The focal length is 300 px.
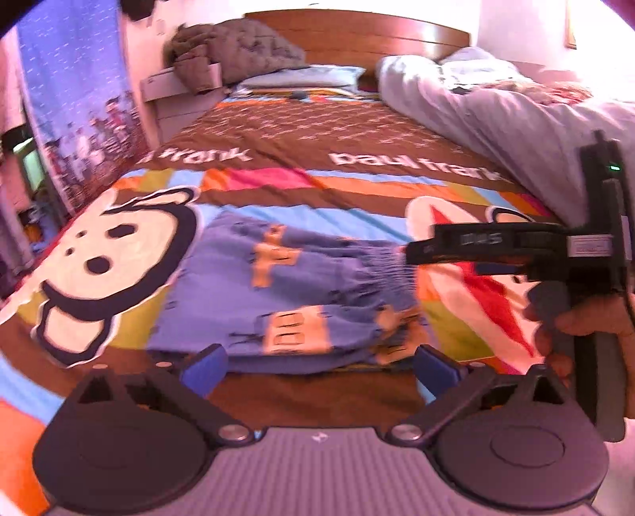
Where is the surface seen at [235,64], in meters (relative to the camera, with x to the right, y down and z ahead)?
(-0.409, -1.001, 1.086)

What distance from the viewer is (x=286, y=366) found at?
0.198 meters

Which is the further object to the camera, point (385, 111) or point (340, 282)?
point (385, 111)

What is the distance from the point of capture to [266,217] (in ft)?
1.232

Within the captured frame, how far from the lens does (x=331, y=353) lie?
0.651 feet

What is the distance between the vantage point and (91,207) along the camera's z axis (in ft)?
1.203

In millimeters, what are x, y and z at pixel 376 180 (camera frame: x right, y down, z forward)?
(95, -169, 495)

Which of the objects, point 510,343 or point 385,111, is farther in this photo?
point 385,111

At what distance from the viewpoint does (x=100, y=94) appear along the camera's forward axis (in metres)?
0.684

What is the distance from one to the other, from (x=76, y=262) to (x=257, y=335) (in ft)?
0.907

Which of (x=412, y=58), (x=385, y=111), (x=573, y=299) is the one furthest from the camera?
(x=412, y=58)

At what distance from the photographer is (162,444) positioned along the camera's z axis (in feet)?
0.162

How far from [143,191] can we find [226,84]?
110.2 centimetres

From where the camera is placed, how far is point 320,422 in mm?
173

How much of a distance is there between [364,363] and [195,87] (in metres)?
1.393

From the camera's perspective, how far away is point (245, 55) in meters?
1.095

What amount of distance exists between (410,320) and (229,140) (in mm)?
624

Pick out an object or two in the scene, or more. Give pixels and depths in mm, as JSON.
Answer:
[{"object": "grey duvet", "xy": [495, 106], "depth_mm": 543}, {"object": "brown quilted jacket", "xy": [234, 47], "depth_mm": 1056}, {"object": "wooden headboard", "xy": [357, 28], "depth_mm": 1300}, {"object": "colourful bedspread", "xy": [277, 186], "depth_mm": 459}]
